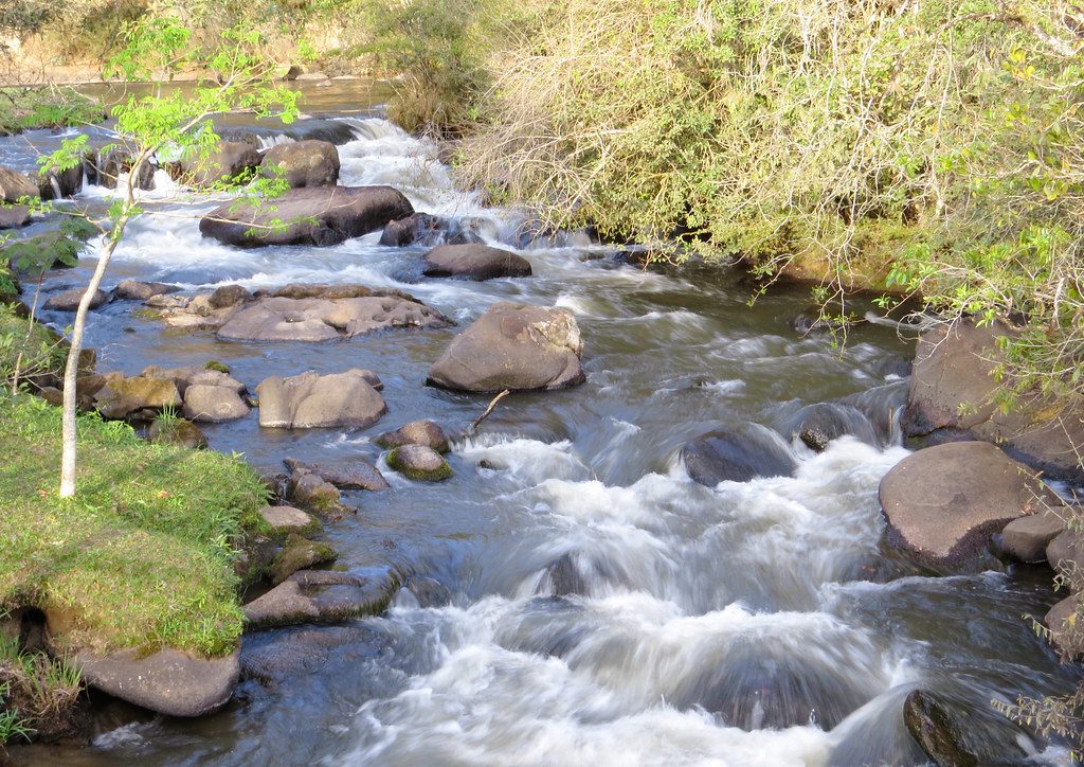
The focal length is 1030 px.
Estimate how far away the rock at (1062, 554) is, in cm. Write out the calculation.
Edge pixels: (1068, 529), (1068, 574)
Physical size: about 31.3 cm
Size in pixels = 574 - 529 = 45 px
Depth = focal length * physical size / size in pixels = 1030 * 31.3 / 45 = 716.4 cm
